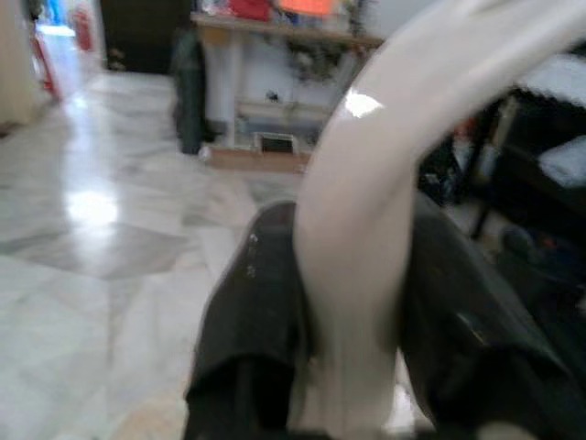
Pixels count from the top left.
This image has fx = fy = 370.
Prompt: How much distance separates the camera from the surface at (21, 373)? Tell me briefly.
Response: The depth of the surface at (21, 373) is 34.0 in.

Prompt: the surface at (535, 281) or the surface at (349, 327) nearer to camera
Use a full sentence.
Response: In this photo, of the surface at (535, 281) and the surface at (349, 327), the one closer to the camera is the surface at (349, 327).

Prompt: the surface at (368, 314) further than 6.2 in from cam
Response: No

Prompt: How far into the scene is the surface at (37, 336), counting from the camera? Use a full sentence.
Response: In this image, the depth of the surface at (37, 336) is roughly 37.2 in.

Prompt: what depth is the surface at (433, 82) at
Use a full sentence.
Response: From the viewpoint of this photo, the surface at (433, 82) is 3.4 in away.

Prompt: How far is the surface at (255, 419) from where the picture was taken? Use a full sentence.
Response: The range from the camera to the surface at (255, 419) is 3.2 in.

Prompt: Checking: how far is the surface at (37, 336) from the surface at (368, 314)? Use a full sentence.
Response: The straight-line distance between the surface at (37, 336) and the surface at (368, 314) is 44.9 in.

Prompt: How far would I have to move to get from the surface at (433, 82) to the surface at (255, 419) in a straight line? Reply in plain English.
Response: Straight-line distance, the surface at (433, 82) to the surface at (255, 419): 3.4 in.

